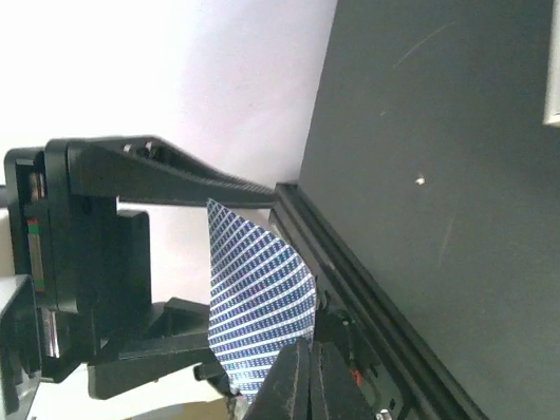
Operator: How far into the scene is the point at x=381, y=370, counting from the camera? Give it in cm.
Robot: around 35.3 cm
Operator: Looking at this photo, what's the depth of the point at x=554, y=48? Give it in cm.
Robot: around 20.9 cm
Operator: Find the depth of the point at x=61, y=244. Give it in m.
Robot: around 0.165 m
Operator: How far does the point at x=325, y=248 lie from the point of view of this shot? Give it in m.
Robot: around 0.487 m
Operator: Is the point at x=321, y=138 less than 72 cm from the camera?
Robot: yep
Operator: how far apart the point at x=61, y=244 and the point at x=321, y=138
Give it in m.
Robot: around 0.395 m
